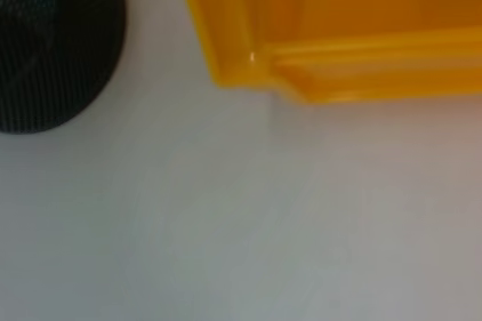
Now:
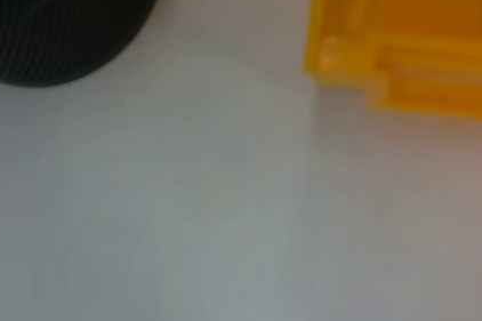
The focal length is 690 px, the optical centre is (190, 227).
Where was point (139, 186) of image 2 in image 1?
[133, 203]
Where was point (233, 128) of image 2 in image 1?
[204, 140]
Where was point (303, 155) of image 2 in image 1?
[266, 154]
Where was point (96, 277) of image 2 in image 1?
[108, 286]
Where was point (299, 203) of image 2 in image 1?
[269, 196]
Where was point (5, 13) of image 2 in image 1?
out of view
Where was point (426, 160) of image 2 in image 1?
[374, 140]
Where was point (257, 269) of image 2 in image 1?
[242, 258]
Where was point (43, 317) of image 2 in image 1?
out of view
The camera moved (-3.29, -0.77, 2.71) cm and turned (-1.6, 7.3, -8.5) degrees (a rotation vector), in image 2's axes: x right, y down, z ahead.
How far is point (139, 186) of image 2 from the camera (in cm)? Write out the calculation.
Match in image 1: (133, 203)
Lens distortion: small
With the camera's turn undone = (133, 203) rotated by (1.6, -7.3, 8.5) degrees = (49, 168)
Disparity in x = 49 - 139 = -90 px
Pixels from centre = 49 - 190 = -141 px
Depth = (focal length * move right - pixels from centre * move ahead) / disparity = (690 * (-3.29) - (-141) * 2.71) / (-90) = (-2270.1 - (-382.11)) / (-90) = -1887.99 / (-90) = 21.0 cm
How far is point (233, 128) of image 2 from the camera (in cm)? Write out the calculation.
Match in image 1: (204, 140)
Lens distortion: small
With the camera's turn undone = (204, 140) rotated by (1.6, -7.3, 8.5) degrees = (130, 116)
Disparity in x = 130 - 233 = -103 px
Pixels from centre = 130 - 190 = -60 px
Depth = (focal length * move right - pixels from centre * move ahead) / disparity = (690 * (-3.29) - (-60) * 2.71) / (-103) = (-2270.1 - (-162.6)) / (-103) = -2107.5 / (-103) = 20.5 cm
